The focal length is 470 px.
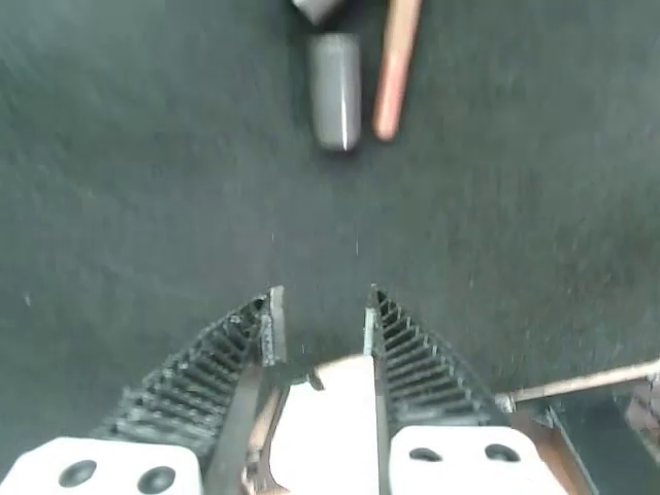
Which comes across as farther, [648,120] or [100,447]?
[648,120]

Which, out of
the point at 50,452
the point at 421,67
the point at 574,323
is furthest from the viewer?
the point at 574,323

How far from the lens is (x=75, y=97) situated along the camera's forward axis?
0.165m

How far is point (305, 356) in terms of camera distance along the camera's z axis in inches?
8.96

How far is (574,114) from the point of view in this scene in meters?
0.172

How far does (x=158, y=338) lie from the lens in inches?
8.69

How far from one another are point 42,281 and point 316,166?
13.0 cm

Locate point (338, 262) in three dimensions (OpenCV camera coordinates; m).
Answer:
(0.008, 0.009, 0.202)

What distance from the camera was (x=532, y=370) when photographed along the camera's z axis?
0.234 meters

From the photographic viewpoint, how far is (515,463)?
7.5 cm

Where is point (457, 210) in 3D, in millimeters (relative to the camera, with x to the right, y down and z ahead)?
(56, -13, 190)

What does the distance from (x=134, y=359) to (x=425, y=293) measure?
142mm

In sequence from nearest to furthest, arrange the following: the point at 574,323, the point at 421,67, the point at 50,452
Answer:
the point at 50,452, the point at 421,67, the point at 574,323

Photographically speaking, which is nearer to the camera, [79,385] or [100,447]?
[100,447]

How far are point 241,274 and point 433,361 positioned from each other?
0.389ft

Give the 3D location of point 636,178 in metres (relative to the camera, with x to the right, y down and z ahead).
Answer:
(0.125, -0.025, 0.185)

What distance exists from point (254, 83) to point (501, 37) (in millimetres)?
85

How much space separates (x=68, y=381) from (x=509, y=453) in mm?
223

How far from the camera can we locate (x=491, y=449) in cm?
7.9

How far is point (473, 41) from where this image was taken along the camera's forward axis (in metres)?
0.158

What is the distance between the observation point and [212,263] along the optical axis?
201mm

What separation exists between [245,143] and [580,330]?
0.176 m
